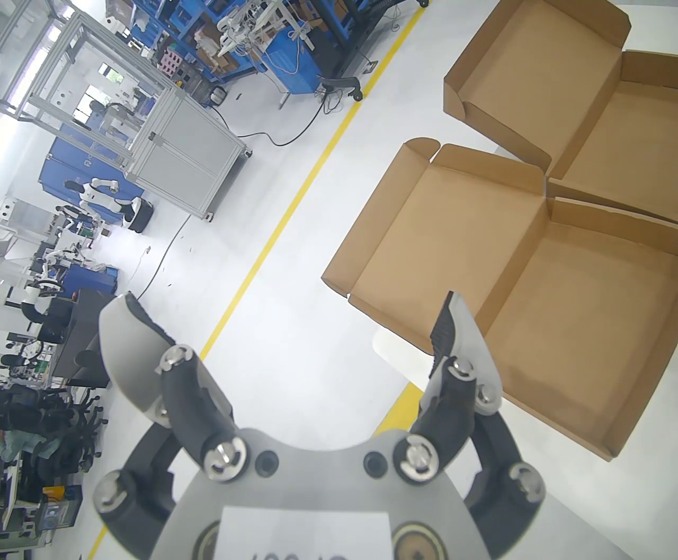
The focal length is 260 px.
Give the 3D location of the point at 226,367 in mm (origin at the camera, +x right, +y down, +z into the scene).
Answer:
(-658, 581, 1778)

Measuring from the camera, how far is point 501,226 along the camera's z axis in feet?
1.326

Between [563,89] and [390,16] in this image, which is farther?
[390,16]

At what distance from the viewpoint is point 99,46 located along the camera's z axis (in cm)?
166.3

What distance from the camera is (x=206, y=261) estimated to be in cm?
239.7

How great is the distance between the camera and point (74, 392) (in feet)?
9.311

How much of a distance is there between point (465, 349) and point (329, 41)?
2463 mm

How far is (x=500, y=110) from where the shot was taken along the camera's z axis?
0.394 metres

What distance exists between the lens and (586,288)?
14.56 inches

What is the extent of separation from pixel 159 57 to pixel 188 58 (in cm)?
39.5

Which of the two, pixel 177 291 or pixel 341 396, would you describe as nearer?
pixel 341 396

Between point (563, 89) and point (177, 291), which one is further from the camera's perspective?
point (177, 291)

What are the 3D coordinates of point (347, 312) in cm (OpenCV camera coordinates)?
(14.3, 14.5, 133.8)

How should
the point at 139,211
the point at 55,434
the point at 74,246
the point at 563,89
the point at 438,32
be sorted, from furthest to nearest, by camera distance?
1. the point at 74,246
2. the point at 139,211
3. the point at 55,434
4. the point at 438,32
5. the point at 563,89

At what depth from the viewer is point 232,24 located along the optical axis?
1.689m

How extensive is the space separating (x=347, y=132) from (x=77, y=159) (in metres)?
4.924

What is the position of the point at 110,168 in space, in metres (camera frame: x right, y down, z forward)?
(-3.486, -1.947, 4.011)

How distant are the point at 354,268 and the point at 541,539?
3.240 feet

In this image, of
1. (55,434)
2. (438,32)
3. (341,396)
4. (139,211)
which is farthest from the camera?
(139,211)

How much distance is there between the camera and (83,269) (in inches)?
128.95

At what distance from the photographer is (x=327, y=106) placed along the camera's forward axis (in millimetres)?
2039

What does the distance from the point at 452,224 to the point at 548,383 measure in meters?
0.288

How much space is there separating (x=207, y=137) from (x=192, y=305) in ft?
5.001
